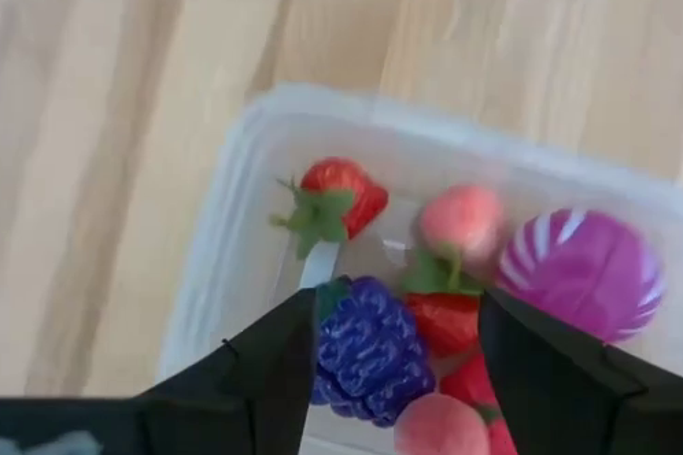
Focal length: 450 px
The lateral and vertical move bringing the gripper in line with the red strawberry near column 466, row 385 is 1.1 inches to the right and 1.9 inches down.
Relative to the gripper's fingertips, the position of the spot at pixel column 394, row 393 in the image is lower.
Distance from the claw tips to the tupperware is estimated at 2.8 inches.
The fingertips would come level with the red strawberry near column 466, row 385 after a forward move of 1.2 inches.
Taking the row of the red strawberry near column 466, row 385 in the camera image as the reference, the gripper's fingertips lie above it.
